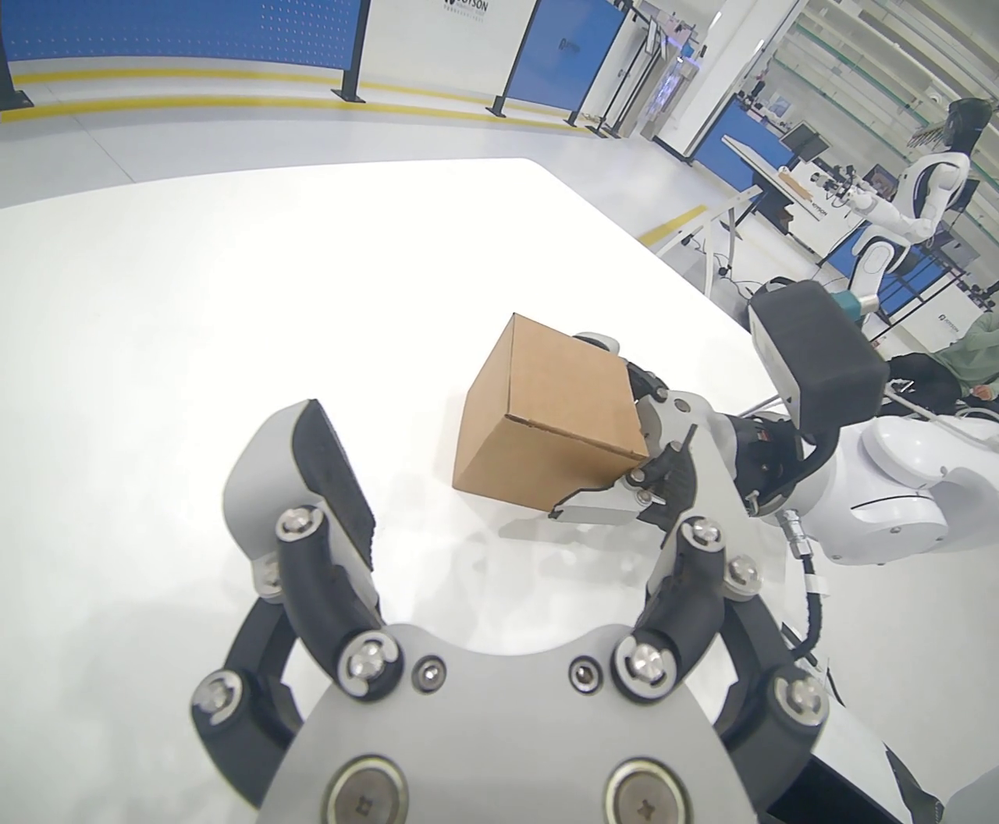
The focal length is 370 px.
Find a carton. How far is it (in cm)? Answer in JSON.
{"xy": [546, 413], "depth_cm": 18.4}
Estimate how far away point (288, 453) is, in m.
0.079
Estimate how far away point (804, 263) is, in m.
3.933
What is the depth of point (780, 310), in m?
0.168
